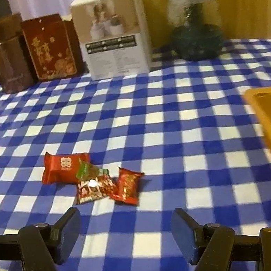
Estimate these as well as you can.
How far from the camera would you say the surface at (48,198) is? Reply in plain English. Judging by eye, the surface at (48,198) is 32.0 centimeters from the camera.
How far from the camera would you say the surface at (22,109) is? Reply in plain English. Judging by eye, the surface at (22,109) is 53.7 centimeters from the camera.
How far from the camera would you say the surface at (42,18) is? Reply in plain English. Judging by eye, the surface at (42,18) is 52.6 centimeters from the camera.
